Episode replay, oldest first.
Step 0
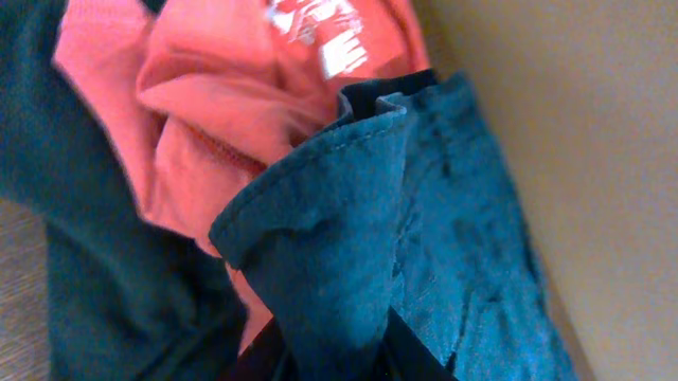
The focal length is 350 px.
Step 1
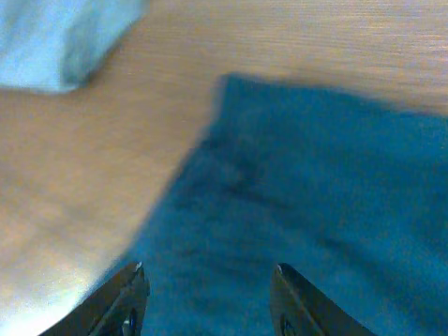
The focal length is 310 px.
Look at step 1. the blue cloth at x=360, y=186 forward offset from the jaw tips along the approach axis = 9 centimeters
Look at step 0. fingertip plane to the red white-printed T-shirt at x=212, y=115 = 5 centimeters
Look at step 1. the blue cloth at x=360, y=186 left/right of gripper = Right
